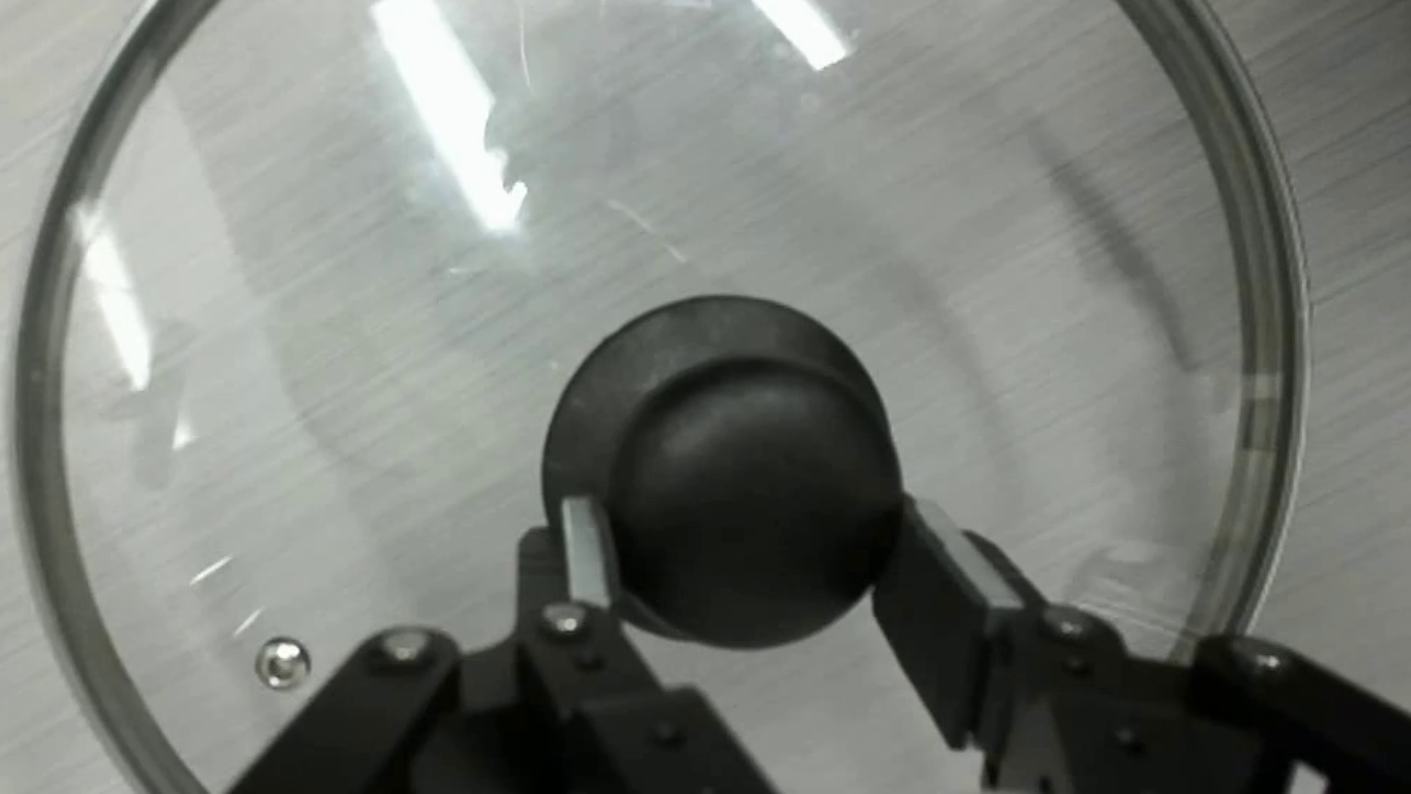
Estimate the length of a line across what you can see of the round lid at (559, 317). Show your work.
Real size: about 24.0 cm
Opposite edges: (16, 414), (1285, 189)
Apparent size = sqrt((1285 - 16)^2 + (414 - 189)^2) = 1289 px
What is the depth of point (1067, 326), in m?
0.278
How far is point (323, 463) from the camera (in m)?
0.297
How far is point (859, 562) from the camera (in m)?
0.161
